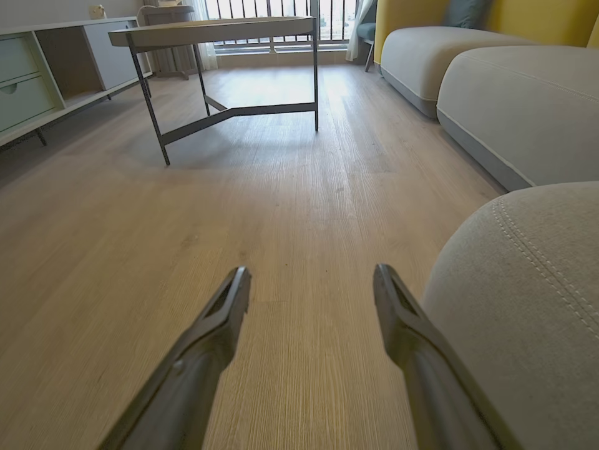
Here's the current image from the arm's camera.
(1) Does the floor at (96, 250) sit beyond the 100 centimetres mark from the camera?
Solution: No.
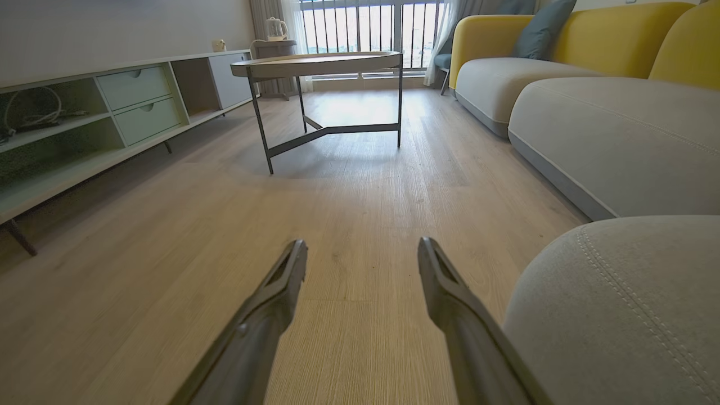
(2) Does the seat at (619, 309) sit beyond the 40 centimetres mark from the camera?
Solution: No.
